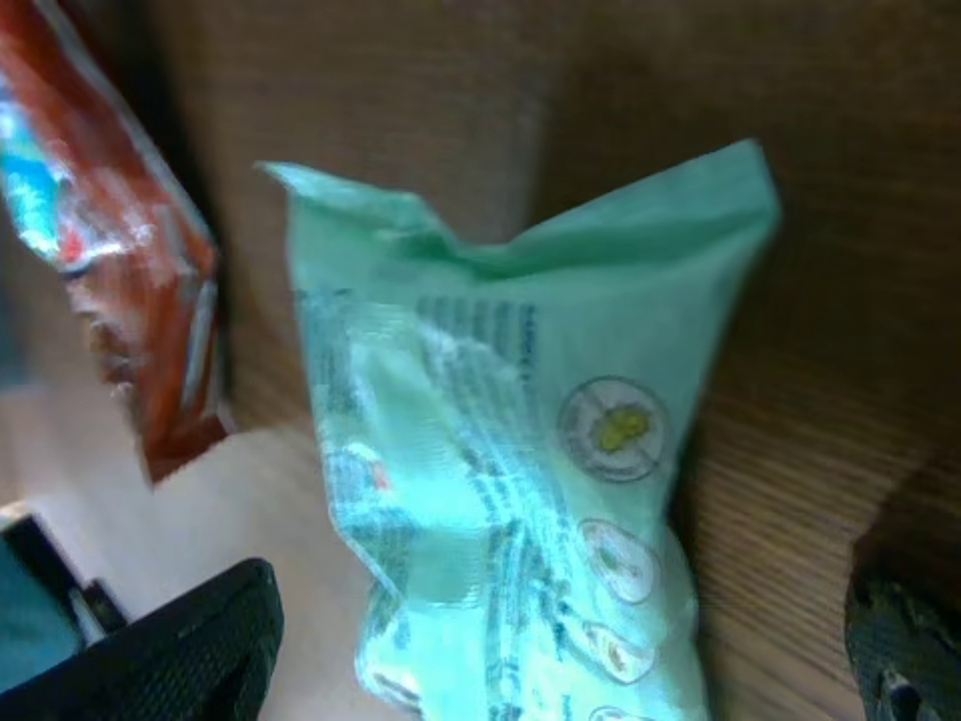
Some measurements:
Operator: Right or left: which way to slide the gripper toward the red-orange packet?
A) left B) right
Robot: A
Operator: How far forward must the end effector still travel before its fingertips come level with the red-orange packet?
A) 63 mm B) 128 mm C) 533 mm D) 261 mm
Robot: B
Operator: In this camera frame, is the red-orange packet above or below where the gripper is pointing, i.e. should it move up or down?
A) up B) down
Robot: A
